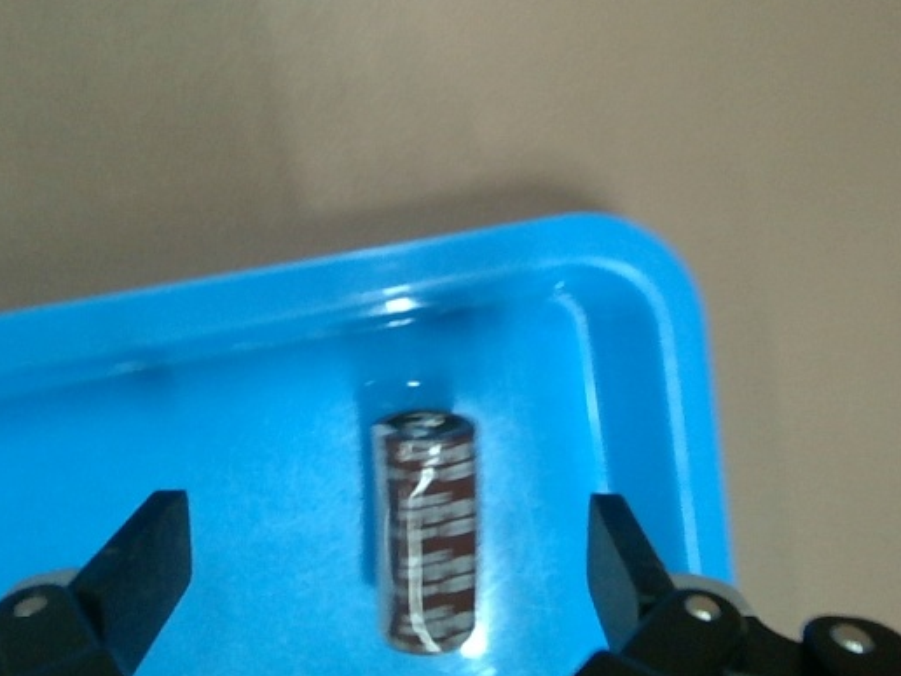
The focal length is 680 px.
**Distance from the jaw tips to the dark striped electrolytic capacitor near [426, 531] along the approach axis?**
Close to 0.014 metres.

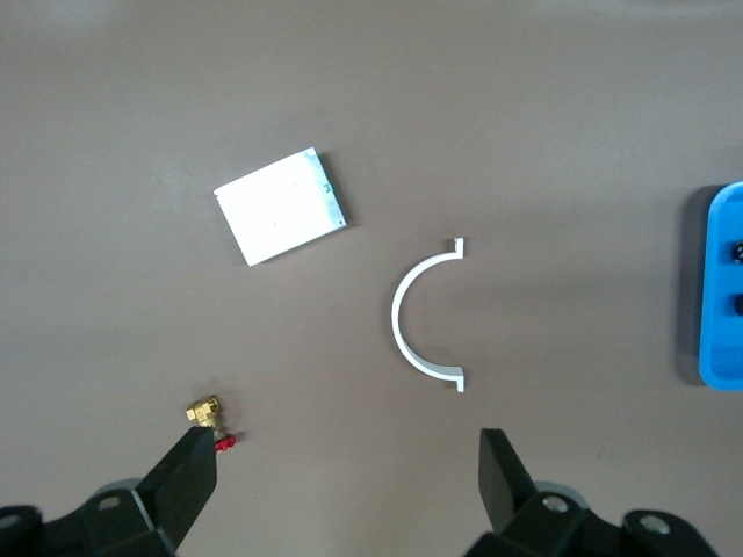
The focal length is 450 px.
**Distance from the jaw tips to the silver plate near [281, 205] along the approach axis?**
Close to 0.380 metres.

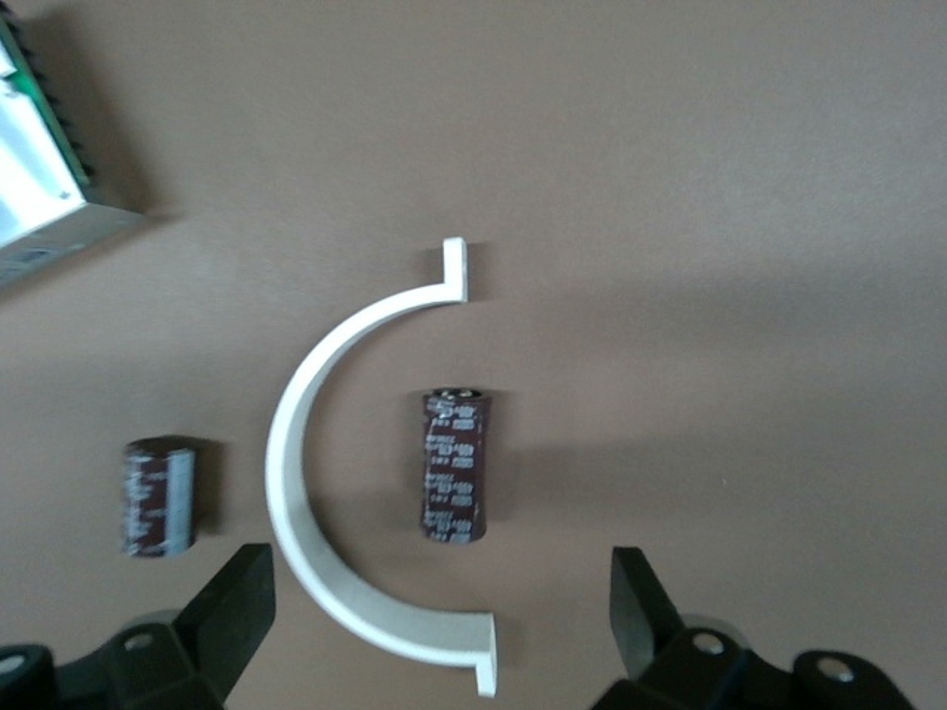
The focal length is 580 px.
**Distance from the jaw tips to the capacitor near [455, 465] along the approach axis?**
Close to 0.073 metres.

